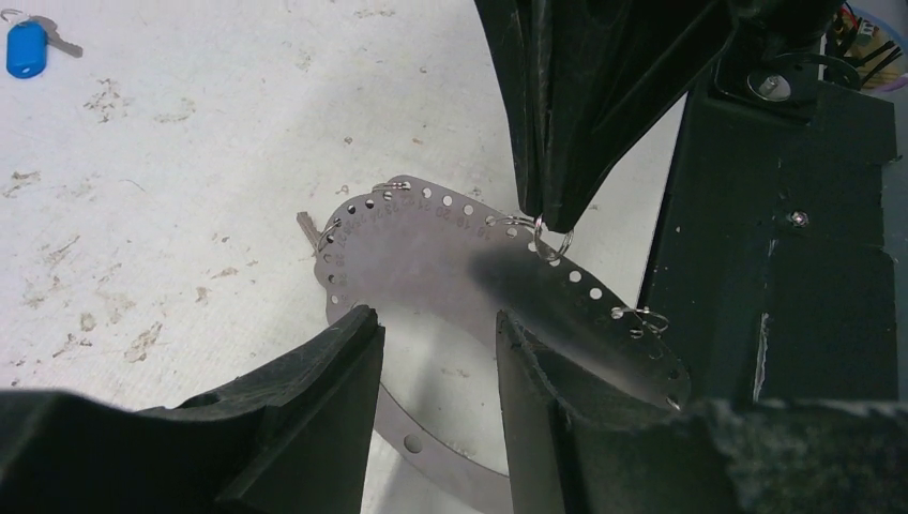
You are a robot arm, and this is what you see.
> From fingertips to the blue key, what's the distance?
A: 0.552 m
B: 0.360 m
B: 0.360 m
